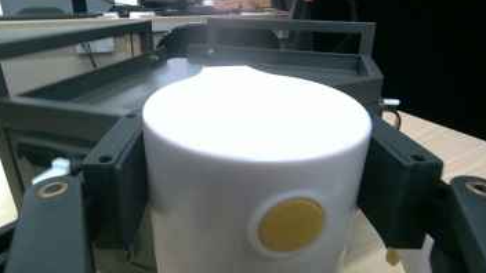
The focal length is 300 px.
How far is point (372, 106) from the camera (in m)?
0.235
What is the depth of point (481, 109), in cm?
112.3
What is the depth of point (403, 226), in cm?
7.1
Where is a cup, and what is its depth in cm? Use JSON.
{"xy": [256, 135], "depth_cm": 6.5}
